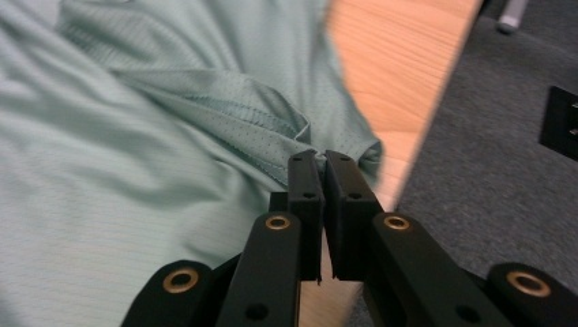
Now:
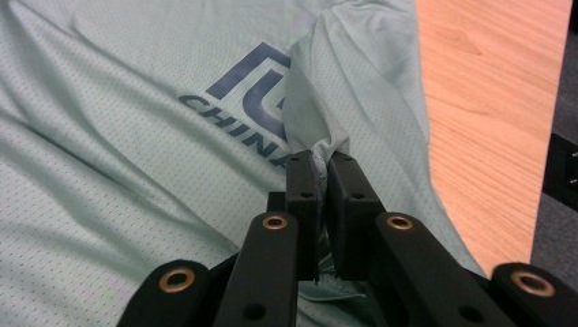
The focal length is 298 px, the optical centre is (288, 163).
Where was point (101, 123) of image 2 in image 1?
[18, 13]
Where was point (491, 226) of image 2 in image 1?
[398, 86]
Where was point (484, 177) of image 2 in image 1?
[397, 49]
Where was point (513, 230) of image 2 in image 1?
[420, 89]
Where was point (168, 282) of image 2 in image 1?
on the gripper
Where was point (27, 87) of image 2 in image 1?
out of view
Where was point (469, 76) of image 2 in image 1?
out of view
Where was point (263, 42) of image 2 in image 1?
out of view
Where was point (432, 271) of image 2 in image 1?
on the gripper
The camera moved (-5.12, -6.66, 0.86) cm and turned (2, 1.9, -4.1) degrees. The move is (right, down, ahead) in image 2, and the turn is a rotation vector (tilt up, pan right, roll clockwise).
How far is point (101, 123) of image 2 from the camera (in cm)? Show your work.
Match in image 1: (18, 13)
Lens distortion: small
With the camera's turn undone = (18, 13) rotated by (-2, -1.9, 4.1) degrees = (16, 2)
Shift in y = 2 − 123 = -121 px
Pixels from centre = 2 − 163 = -161 px
Depth = (focal length × move down − pixels from centre × move ahead) / shift = (298 × (-6.66) − (-161) × 0.86) / (-121) = (-1984.68 − (-138.46)) / (-121) = -1846.22 / (-121) = 15.3 cm
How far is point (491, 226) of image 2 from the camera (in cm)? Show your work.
Match in image 1: (398, 86)
Lens distortion: small
With the camera's turn undone = (398, 86) rotated by (-2, -1.9, 4.1) degrees = (391, 105)
Shift in y = 105 − 226 = -121 px
Pixels from centre = 105 − 163 = -58 px
Depth = (focal length × move down − pixels from centre × move ahead) / shift = (298 × (-6.66) − (-58) × 0.86) / (-121) = (-1984.68 − (-49.88)) / (-121) = -1934.8 / (-121) = 16.0 cm
